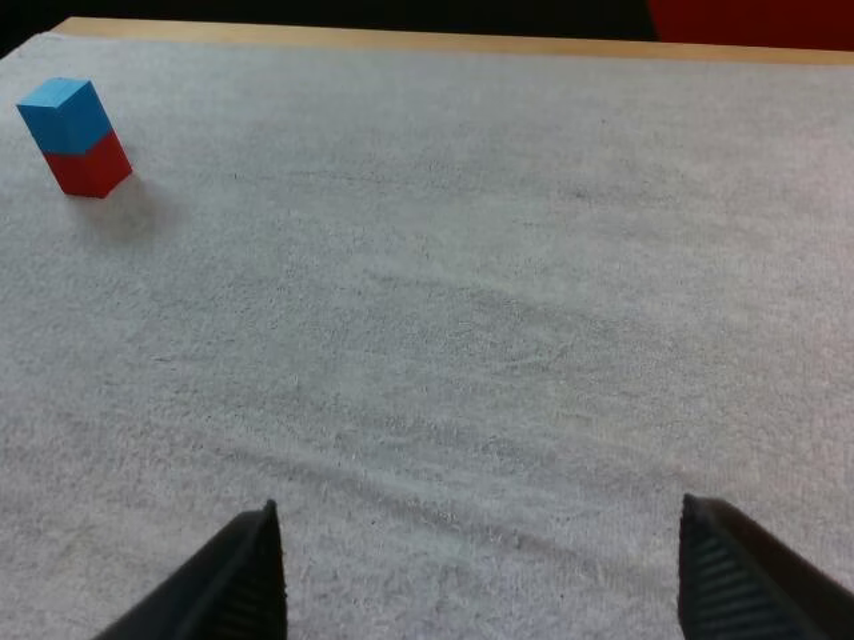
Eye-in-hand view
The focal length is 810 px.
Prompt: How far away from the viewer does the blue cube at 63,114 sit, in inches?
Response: 23.0 in.

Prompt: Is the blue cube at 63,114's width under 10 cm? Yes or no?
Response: Yes.

